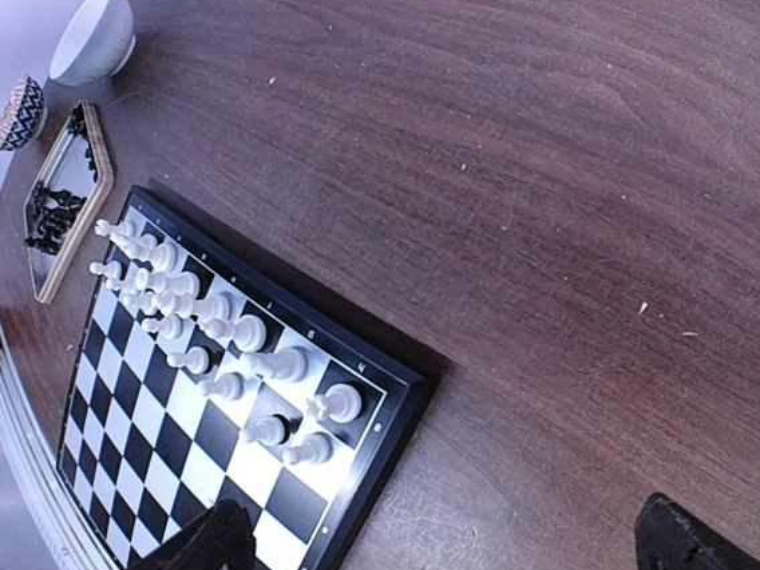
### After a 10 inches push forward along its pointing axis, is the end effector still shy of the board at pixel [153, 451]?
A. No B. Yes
A.

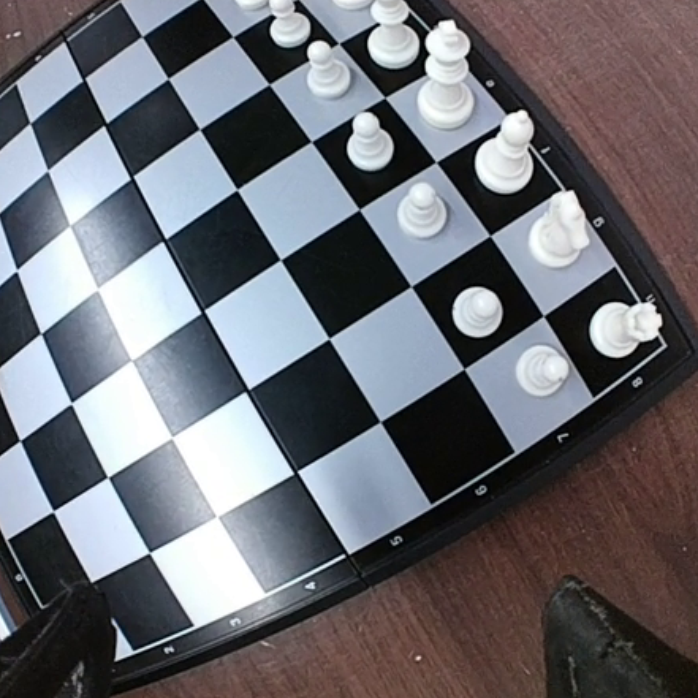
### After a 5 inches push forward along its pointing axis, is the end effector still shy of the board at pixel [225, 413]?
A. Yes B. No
B.

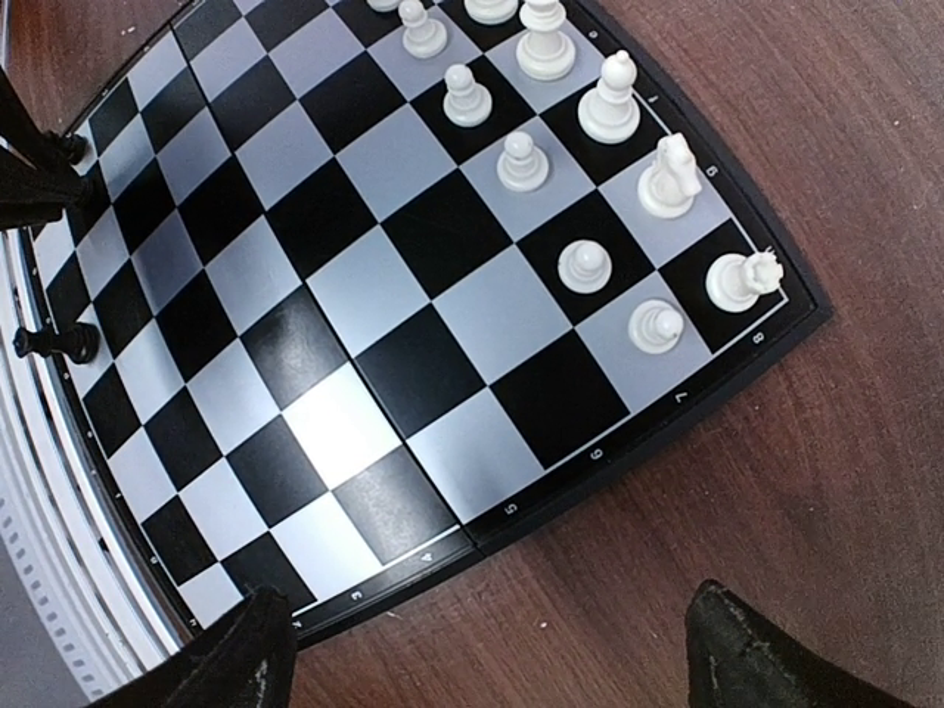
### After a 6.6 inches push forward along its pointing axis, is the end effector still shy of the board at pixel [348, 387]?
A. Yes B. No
B.

